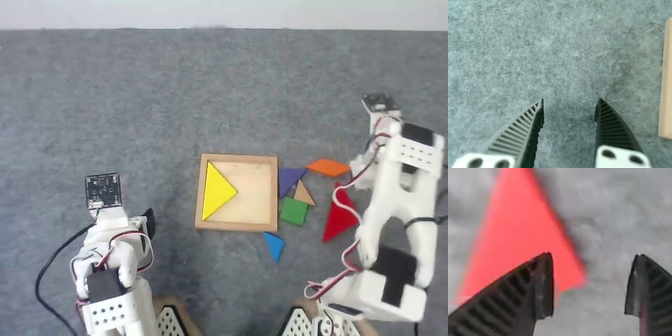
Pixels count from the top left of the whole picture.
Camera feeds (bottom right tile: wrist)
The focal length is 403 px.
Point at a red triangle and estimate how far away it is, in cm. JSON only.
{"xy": [515, 230], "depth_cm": 17.7}
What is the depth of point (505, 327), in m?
0.10
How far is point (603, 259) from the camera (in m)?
0.18
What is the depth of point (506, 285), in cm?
11.0
